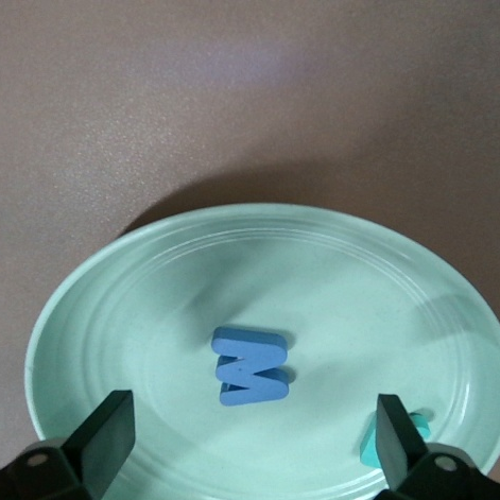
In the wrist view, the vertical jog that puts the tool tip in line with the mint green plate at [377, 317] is 3.7 cm up.
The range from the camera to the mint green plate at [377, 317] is 17.3 cm.
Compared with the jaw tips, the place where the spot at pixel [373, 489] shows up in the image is lower.
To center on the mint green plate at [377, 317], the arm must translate right.
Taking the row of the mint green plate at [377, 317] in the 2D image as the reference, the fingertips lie below it.
